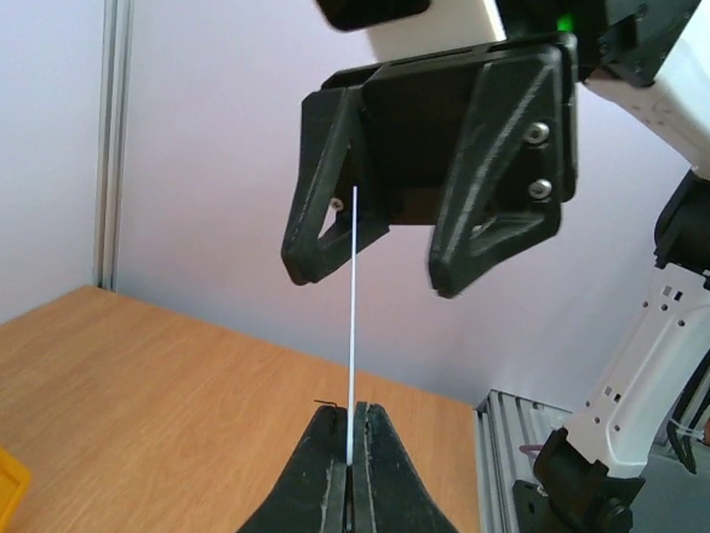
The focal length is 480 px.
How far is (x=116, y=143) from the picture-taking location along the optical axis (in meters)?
0.780

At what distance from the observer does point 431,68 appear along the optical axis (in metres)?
0.168

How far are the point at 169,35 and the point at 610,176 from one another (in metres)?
0.691

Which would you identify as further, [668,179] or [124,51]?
[124,51]

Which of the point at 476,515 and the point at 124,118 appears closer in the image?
the point at 476,515

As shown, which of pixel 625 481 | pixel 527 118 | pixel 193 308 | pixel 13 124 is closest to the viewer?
pixel 527 118

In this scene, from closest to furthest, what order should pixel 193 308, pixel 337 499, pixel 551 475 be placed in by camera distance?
pixel 337 499
pixel 551 475
pixel 193 308

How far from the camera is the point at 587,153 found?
2.206 ft

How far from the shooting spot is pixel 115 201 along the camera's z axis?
81.7 centimetres

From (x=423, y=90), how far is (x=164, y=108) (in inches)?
27.59

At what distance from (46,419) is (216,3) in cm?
61.0

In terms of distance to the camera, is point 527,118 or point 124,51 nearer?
point 527,118

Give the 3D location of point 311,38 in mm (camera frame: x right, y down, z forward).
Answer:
(-63, -335, 689)

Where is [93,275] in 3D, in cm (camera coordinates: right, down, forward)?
(-47.9, 1.7, 85.6)

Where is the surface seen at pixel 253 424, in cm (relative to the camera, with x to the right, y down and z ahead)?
(-13.0, 20.3, 60.8)

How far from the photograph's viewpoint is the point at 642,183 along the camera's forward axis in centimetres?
67.0

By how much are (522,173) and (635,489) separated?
418 mm

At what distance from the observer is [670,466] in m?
0.721

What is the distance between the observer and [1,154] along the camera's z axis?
60.5 cm

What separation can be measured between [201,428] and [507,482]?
1.293 feet

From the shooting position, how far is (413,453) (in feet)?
2.056

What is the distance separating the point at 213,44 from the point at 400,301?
0.497m

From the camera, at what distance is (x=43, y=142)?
662 mm
